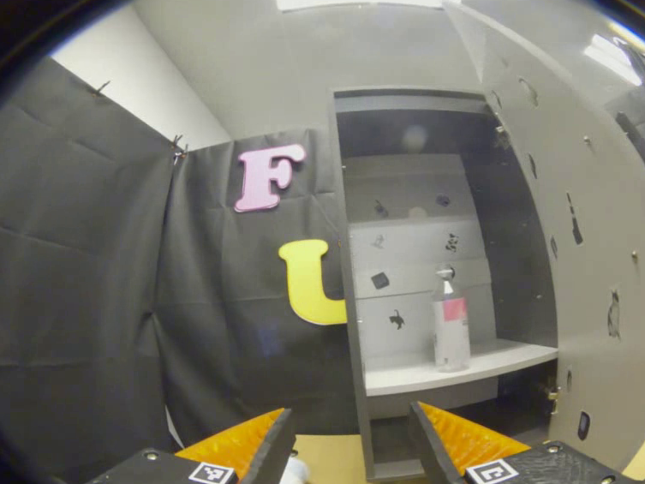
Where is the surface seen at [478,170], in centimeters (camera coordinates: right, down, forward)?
(42.4, -23.8, 65.1)

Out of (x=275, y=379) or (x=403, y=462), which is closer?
(x=403, y=462)

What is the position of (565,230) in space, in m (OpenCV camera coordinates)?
(0.381, -0.035, 0.306)

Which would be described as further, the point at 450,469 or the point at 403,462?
the point at 403,462

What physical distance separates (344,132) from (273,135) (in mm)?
727

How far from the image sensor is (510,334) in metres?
0.510

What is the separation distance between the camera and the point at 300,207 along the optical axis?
1040 mm

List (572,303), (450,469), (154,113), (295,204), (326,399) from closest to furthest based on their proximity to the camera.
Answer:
(450,469)
(572,303)
(326,399)
(295,204)
(154,113)

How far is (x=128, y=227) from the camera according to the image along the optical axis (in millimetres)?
882

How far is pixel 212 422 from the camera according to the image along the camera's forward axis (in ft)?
2.513

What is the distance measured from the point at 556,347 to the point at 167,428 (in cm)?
122.3

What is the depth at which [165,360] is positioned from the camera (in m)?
0.833

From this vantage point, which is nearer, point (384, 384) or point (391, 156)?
point (384, 384)

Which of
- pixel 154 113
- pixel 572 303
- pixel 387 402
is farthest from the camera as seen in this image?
pixel 154 113

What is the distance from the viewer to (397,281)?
69.1 centimetres

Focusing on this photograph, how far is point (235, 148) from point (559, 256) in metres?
1.325

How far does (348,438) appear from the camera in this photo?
2.198ft

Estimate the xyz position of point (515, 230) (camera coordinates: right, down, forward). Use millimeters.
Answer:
(419, -42, 494)

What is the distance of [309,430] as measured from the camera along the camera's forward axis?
719mm

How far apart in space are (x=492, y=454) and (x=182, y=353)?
1050 mm

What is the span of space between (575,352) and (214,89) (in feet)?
9.936

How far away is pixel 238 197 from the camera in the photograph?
42.95 inches

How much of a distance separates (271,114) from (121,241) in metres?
2.328
